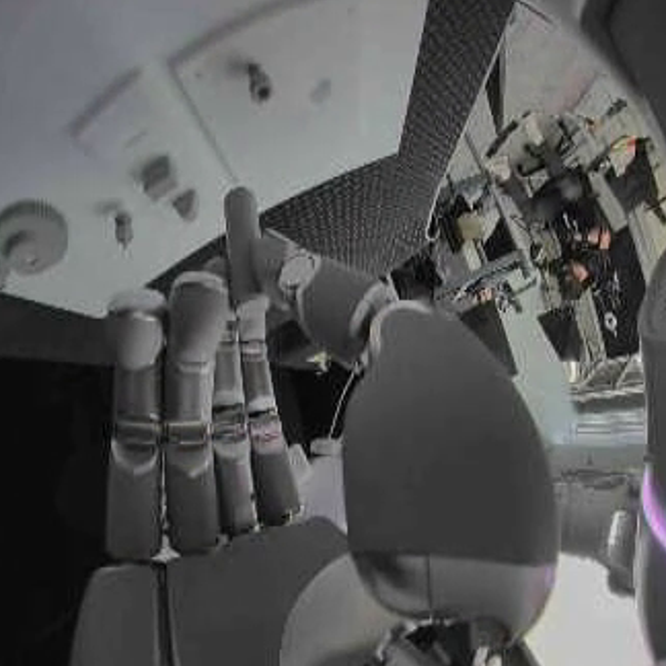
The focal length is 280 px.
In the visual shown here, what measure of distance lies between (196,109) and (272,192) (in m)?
0.115

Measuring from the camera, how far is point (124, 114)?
0.367ft

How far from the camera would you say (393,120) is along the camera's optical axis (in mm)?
225

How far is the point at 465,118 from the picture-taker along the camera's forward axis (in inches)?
10.21

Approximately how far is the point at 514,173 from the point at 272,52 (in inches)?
119.60

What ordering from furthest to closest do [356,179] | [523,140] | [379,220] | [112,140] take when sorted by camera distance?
1. [523,140]
2. [379,220]
3. [356,179]
4. [112,140]

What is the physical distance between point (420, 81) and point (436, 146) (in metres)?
0.108

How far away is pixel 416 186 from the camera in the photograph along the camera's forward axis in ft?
1.172

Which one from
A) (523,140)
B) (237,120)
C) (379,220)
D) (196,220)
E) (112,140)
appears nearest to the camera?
(112,140)

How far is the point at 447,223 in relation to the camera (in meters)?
1.256

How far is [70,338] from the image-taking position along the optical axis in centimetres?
25.6

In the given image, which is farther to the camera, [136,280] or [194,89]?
[136,280]

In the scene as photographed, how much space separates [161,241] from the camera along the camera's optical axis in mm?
225

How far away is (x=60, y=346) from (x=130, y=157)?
277 millimetres

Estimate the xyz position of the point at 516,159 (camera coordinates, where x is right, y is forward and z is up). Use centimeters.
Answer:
(177.2, 216.5, 134.9)

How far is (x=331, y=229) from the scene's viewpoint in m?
0.369

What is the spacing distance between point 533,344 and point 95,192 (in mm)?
3621

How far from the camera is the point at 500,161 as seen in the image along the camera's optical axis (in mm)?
1974

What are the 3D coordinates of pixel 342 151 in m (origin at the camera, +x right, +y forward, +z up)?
(0.010, 0.237, 0.135)

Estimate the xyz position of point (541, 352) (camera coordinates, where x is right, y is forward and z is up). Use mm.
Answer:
(2447, 2731, -135)

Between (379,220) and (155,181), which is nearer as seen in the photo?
(155,181)

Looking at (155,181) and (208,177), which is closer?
(155,181)

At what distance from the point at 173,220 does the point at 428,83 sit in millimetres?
243
